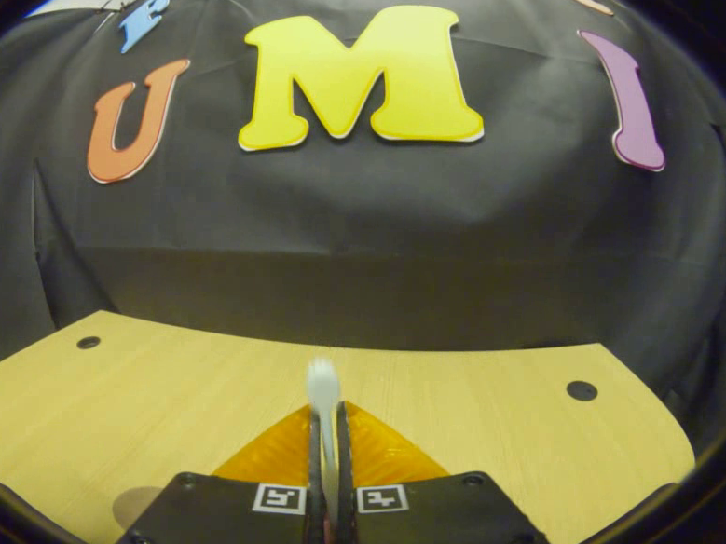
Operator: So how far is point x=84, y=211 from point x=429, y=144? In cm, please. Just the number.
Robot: 67.7
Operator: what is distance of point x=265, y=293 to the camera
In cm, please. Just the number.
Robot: 42.7
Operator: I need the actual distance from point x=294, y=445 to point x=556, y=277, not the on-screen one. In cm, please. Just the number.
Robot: 41.4
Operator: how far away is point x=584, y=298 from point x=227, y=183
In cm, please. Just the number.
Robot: 57.9
